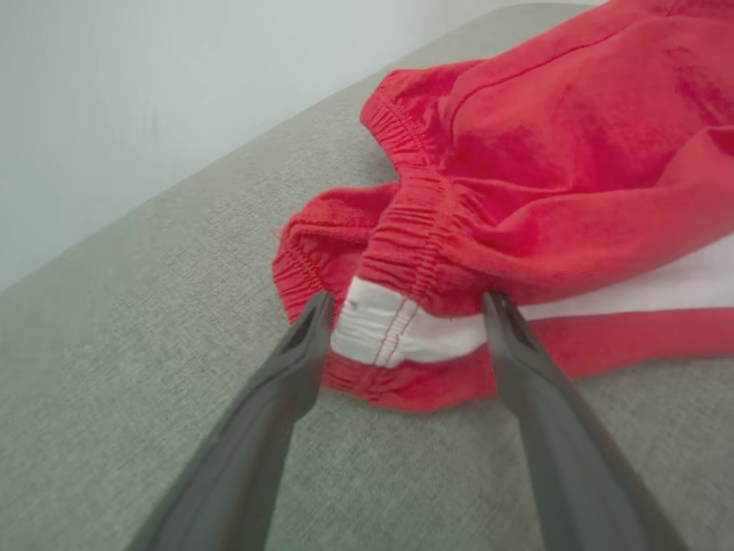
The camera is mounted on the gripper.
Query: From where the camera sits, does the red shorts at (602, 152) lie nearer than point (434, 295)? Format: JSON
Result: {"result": false}
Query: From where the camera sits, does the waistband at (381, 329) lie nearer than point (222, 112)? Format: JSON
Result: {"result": true}
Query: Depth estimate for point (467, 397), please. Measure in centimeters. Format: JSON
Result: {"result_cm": 11.4}
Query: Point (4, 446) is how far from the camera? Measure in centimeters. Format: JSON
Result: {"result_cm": 13.6}
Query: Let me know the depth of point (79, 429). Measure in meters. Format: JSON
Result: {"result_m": 0.135}
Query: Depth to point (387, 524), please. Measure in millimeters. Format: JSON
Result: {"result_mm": 99}
